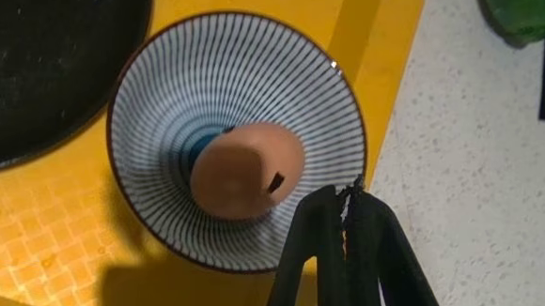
### Give me the range from the camera to the brown egg. I need it in inches. Roughly is fine.
11 in

### How wide is the brown egg from the gripper's point of view in inches? Roughly is fine.
2 in

### Tell me how far it is between the striped bowl at (231, 69) and the yellow tray at (14, 245). I need it in inches. Roughly is fine.
5 in

